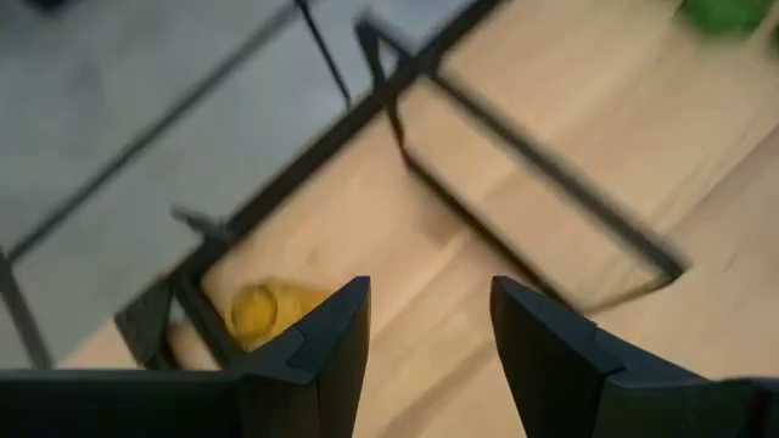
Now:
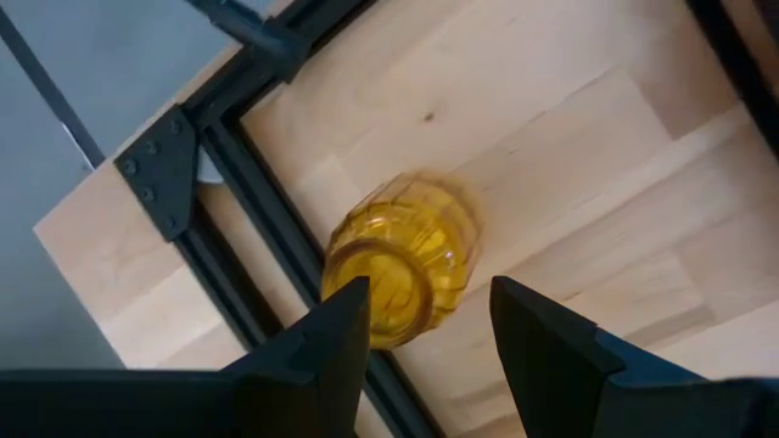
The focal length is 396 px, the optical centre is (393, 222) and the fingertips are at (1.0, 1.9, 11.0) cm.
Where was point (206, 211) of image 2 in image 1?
[170, 344]
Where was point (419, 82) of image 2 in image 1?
[302, 243]
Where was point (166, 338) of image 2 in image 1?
out of view
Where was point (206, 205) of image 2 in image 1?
[170, 338]
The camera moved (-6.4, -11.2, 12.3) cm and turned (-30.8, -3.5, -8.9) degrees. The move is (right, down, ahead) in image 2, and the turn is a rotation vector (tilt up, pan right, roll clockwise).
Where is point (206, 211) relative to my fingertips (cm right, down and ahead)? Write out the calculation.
In image 1: (170, 344)
Lens distortion: small
With the camera's turn undone = (170, 344) rotated by (30.8, 3.5, 8.9) degrees = (201, 92)
Shift in y = 92 - 211 = -119 px
Pixels from centre = 92 - 222 = -130 px
Depth = (focal length * move down - pixels from centre * move ahead) / shift = (396 * (-11.2) - (-130) * 12.3) / (-119) = (-4435.2 - (-1599)) / (-119) = -2836.2 / (-119) = 23.8 cm
Right of the camera = (x - centre x) * depth / focal length = (206 - 393) * 23.8 / 396 = -11.2 cm
Down from the camera = (y - centre y) * depth / focal length = (211 - 222) * 23.8 / 396 = -0.7 cm
From the fingertips = (right, down, depth) - fingertips = (-11.2, -0.7, 23.8) - (1.0, 1.9, 11.0) = (-12.2, -2.6, 12.8) cm
Between the fingers? no
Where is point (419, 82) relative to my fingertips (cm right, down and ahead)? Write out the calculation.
In image 1: (302, 243)
Lens distortion: small
With the camera's turn undone = (302, 243) rotated by (30.8, 3.5, 8.9) degrees = (333, 0)
Shift in x = 333 - 419 = -86 px
Pixels from centre = 333 - 393 = -60 px
Depth = (focal length * move right - pixels from centre * move ahead) / shift = (396 * (-6.4) - (-60) * 12.3) / (-86) = (-2534.4 - (-738)) / (-86) = -1796.4 / (-86) = 20.9 cm
Right of the camera = (x - centre x) * depth / focal length = (419 - 393) * 20.9 / 396 = 1.4 cm
Down from the camera = (y - centre y) * depth / focal length = (82 - 222) * 20.9 / 396 = -7.4 cm
From the fingertips = (right, down, depth) - fingertips = (1.4, -7.4, 20.9) - (1.0, 1.9, 11.0) = (0.4, -9.3, 9.9) cm
Between the fingers? no
